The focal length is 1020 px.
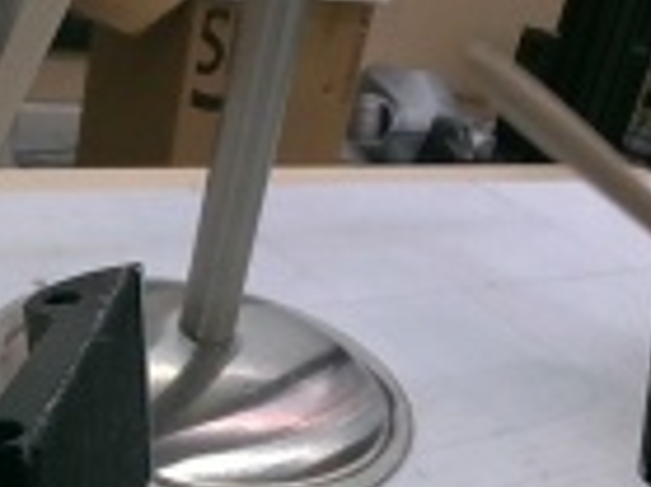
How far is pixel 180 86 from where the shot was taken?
1821 mm

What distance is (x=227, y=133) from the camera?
30.9 cm

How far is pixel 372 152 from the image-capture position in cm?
261.5

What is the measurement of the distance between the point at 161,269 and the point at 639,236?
32.6cm

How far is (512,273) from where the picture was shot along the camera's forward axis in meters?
0.51

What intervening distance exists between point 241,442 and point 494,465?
3.47 inches

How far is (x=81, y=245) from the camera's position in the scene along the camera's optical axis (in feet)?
1.40

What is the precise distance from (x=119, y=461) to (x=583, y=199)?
2.018ft

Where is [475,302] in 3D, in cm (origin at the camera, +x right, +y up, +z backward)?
(6.8, -2.7, -46.5)

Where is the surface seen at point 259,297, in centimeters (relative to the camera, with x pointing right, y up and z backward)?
(-2.7, -2.3, -42.1)

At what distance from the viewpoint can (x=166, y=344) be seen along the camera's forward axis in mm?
336

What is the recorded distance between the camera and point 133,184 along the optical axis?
50.9cm

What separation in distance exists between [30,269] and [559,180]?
419 mm

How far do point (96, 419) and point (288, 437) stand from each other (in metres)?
0.24

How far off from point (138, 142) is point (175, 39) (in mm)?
230

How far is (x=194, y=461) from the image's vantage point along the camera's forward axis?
0.29 meters

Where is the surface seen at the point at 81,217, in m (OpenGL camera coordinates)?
(-0.109, 0.011, -0.455)

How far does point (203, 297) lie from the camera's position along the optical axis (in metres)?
0.33
